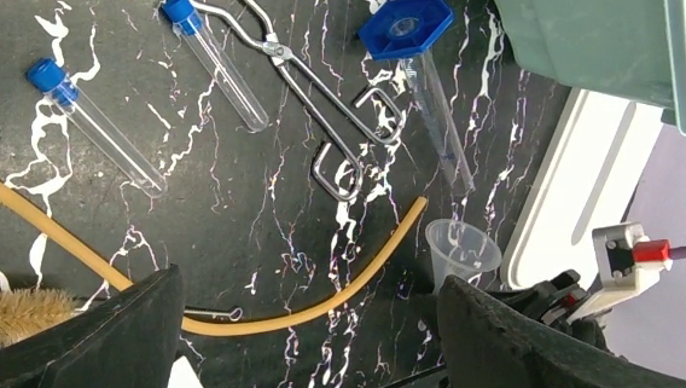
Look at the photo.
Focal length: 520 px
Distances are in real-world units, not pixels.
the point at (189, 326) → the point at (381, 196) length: 0.17 m
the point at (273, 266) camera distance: 0.34 m
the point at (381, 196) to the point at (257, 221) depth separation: 0.07 m
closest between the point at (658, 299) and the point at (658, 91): the point at (658, 91)
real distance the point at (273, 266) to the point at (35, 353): 0.27 m
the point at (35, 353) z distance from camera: 0.08 m
